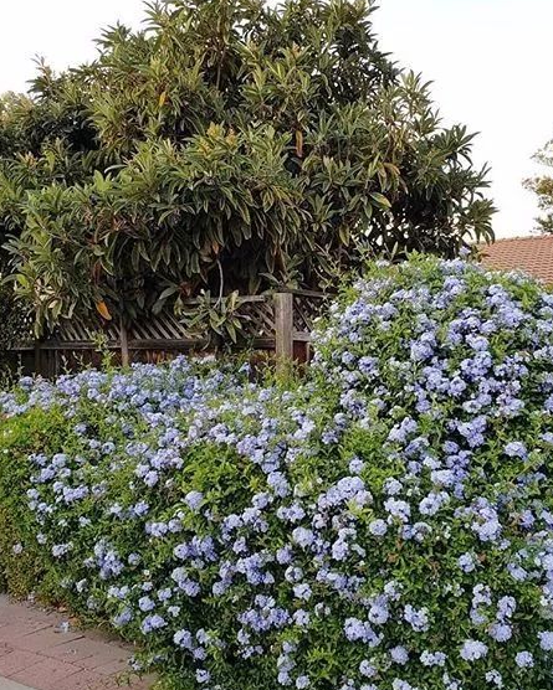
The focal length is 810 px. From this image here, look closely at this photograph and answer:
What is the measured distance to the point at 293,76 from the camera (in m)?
5.64

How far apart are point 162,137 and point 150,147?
2.08 ft

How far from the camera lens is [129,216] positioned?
16.9 ft

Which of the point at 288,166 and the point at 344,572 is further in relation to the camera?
the point at 288,166

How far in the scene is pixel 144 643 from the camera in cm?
349

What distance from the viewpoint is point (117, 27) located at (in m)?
6.24

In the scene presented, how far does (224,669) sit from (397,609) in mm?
902

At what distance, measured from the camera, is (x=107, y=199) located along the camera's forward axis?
5.14m

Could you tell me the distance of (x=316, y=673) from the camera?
2.79m

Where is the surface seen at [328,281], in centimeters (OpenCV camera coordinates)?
(36, -44, 555)

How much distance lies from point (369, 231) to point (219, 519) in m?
3.48

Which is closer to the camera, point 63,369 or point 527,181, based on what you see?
point 63,369

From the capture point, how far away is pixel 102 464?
3904 mm

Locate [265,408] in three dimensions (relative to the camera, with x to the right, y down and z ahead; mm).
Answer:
(-47, 271, 3450)

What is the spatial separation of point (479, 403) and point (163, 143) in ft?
10.1

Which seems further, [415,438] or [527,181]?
[527,181]

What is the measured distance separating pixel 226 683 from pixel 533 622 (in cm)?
128

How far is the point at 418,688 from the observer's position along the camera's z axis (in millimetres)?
2615

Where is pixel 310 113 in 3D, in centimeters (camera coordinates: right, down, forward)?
(24, -165, 579)

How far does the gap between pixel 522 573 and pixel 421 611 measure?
1.12 ft

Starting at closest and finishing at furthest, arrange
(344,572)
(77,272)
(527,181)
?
(344,572), (77,272), (527,181)

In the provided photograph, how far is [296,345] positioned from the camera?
528 cm

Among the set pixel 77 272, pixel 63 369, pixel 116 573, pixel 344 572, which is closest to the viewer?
pixel 344 572
